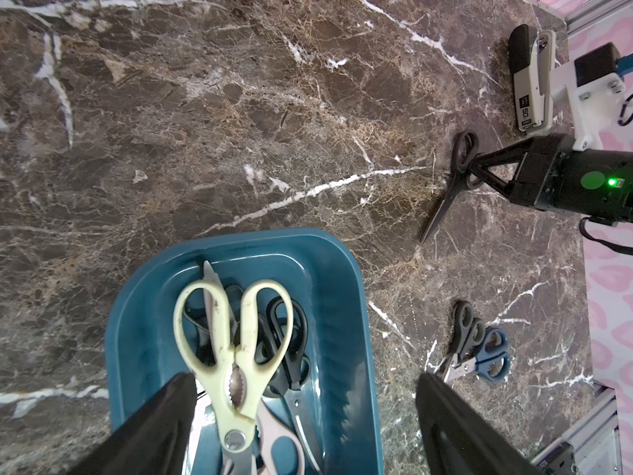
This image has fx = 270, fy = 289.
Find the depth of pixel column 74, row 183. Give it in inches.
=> ~6.9 in.
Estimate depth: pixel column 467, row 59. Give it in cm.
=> ~38.6 cm.
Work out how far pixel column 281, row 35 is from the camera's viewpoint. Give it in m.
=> ~0.251 m.
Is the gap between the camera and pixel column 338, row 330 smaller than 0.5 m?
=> Yes.
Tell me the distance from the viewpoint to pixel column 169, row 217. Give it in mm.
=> ~202 mm.
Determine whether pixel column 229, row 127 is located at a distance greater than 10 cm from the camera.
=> Yes.
